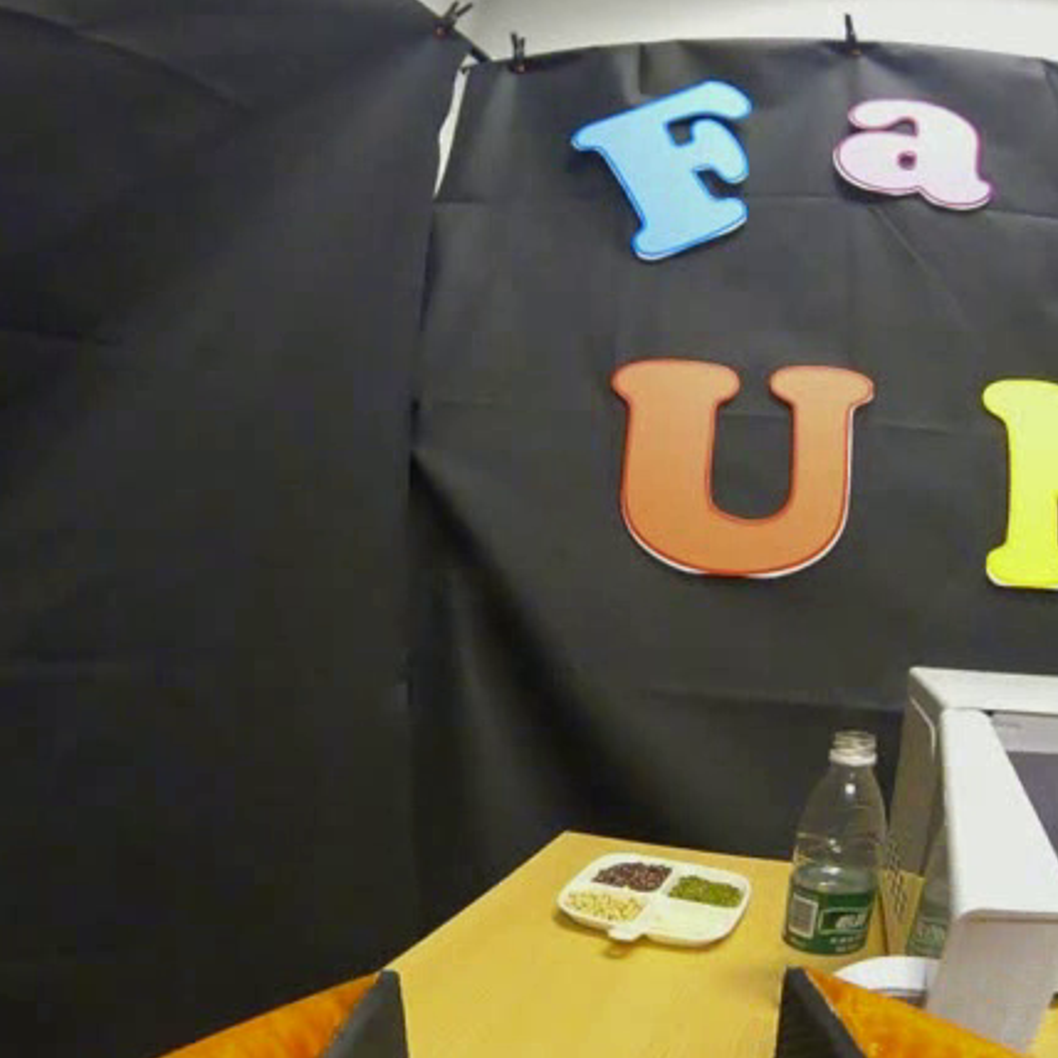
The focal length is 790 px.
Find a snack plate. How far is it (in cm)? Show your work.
Location: (624, 903)
Endpoints: (561, 889), (743, 912)
Apparent size = sqrt((743 - 561)**2 + (912 - 889)**2) = 183 px
Actual size ~ 14.9 cm
Depth = focal length * actual size / apparent size = 790 * 14.9 / 183 = 64.3 cm
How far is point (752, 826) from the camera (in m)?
0.875
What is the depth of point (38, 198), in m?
0.442
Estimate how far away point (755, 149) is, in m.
0.872
